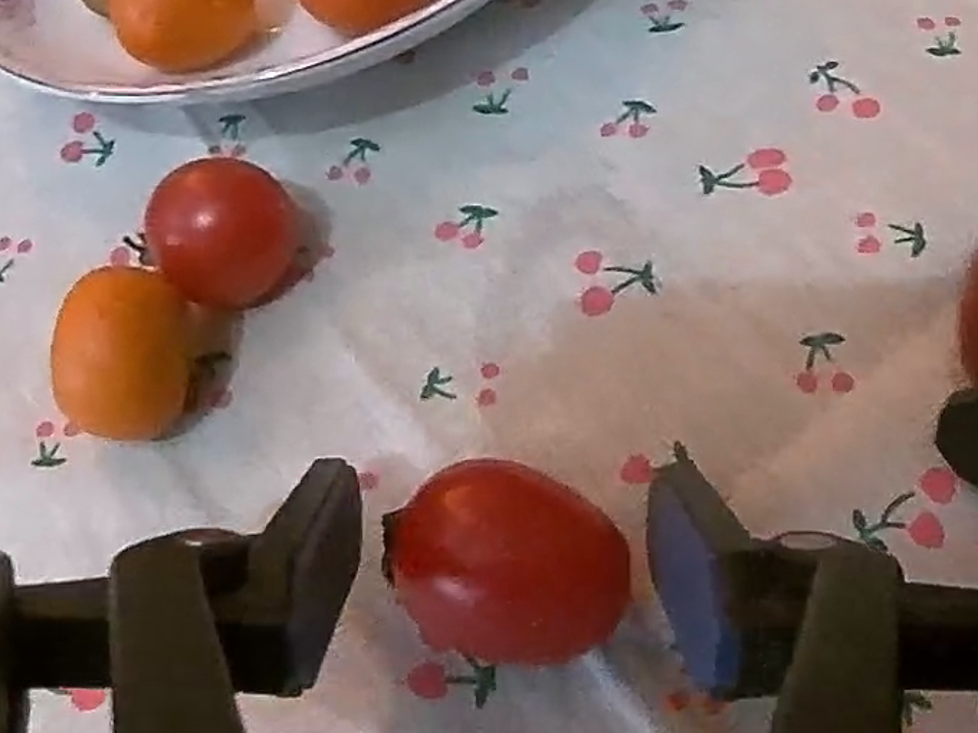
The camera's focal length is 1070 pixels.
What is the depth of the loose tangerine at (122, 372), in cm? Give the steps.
Physical span ≈ 3.1 cm
Opposite edges: (106, 440), (149, 268)
Apparent span = √((149 - 106)² + (440 - 268)²) = 177 px
Depth = focal length × physical span / apparent span = 1070 × 3.1 / 177 = 18.7 cm
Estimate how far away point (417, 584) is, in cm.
14.4
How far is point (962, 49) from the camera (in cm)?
21.6
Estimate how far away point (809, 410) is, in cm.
17.4
